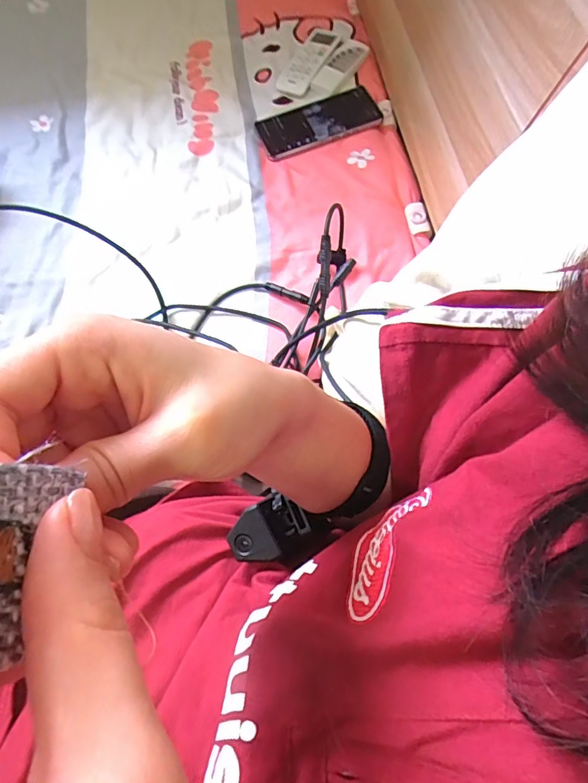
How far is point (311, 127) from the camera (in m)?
0.640
